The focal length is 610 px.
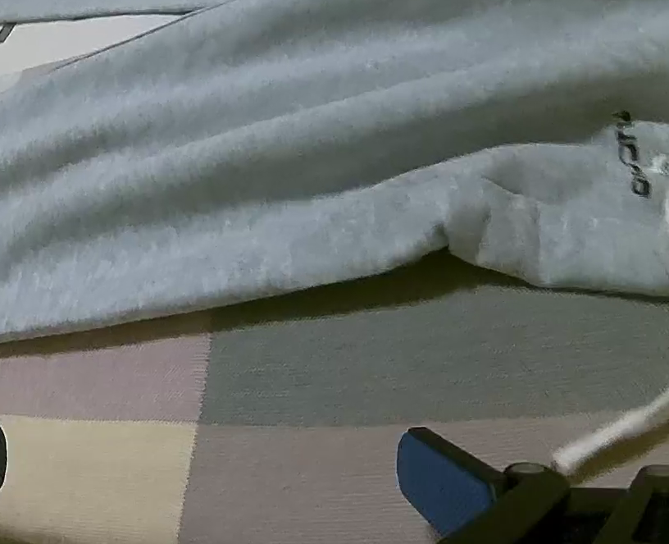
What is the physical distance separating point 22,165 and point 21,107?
0.057 m

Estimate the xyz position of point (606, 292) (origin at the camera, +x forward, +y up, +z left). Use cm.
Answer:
(20.4, -0.7, -9.8)

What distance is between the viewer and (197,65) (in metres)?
0.298

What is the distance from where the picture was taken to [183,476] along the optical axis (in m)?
0.199

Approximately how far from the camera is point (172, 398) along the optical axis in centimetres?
21.5

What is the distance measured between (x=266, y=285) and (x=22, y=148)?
6.97 inches

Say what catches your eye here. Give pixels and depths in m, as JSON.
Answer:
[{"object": "patchwork bed cover", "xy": [93, 477], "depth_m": 0.203}]

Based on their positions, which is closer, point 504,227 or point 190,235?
point 504,227

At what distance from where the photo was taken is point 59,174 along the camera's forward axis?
0.935ft

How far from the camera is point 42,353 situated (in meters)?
0.235

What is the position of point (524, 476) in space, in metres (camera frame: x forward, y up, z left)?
(0.093, -0.033, -0.032)

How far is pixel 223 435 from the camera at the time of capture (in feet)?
0.670

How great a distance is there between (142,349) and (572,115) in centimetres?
19.6

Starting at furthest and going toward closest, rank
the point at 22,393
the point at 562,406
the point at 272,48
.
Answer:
the point at 272,48
the point at 22,393
the point at 562,406

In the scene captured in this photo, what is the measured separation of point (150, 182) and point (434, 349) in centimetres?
14.1

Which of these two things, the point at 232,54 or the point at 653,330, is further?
the point at 232,54

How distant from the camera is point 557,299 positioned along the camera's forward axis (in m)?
0.206

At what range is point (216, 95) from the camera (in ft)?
0.923
